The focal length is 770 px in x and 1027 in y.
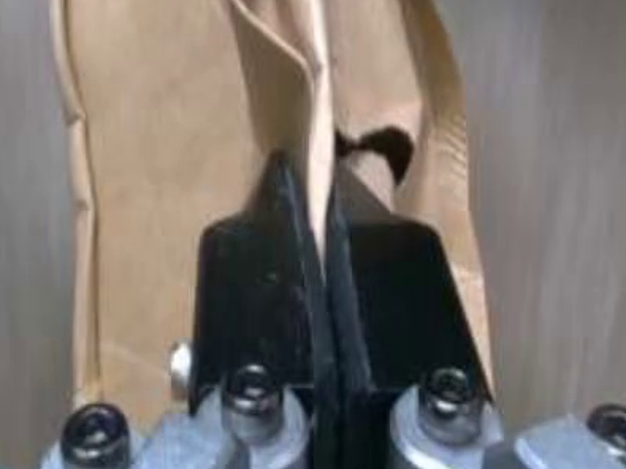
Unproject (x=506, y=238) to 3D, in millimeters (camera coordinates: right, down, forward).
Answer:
(47, 0, 194)

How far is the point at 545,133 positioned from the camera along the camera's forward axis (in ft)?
0.68

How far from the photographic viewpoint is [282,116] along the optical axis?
5.63 inches

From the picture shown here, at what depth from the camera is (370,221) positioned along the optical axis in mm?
124

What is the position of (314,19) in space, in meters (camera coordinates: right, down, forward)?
(0.000, -0.030, 0.141)

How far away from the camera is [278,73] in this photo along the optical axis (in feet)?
0.46

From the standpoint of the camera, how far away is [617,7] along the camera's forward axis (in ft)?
0.76

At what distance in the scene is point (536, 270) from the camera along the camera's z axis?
0.631 feet

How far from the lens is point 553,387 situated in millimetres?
182

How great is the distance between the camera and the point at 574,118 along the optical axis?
212 mm

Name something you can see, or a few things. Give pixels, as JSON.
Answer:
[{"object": "bag", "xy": [270, 73]}]
